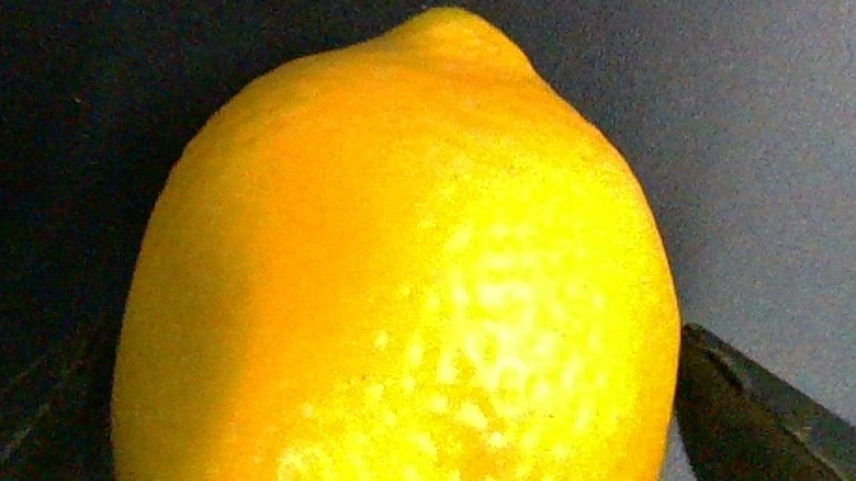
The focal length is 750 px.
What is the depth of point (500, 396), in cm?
6.4
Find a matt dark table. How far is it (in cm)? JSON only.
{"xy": [17, 6], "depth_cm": 12.3}
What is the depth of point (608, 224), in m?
0.07
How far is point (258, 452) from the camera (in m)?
0.06
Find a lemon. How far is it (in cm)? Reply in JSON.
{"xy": [405, 282], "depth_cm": 6.4}
